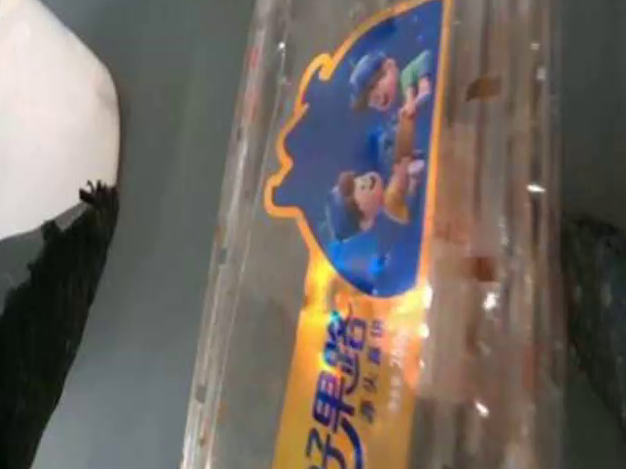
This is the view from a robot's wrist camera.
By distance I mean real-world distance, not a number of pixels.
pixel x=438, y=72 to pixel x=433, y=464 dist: 7 centimetres.
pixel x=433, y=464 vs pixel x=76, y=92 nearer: Pixel x=433, y=464.
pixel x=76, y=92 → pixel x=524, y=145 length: 23 centimetres.
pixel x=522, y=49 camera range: 12 centimetres.
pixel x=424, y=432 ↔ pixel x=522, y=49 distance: 7 centimetres.
